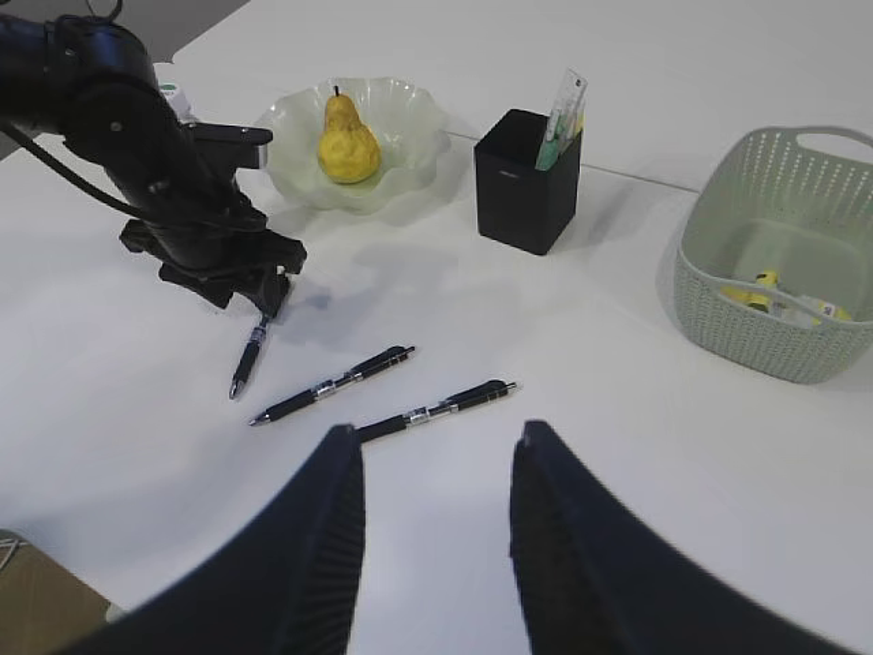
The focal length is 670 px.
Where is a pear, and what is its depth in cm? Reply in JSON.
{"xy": [349, 156], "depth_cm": 70.4}
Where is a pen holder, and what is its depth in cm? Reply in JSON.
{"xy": [525, 205], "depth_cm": 60.2}
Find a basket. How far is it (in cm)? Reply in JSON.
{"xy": [786, 208], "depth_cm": 62.2}
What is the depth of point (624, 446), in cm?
49.7
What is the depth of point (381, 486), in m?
0.49
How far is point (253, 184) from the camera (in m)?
0.76
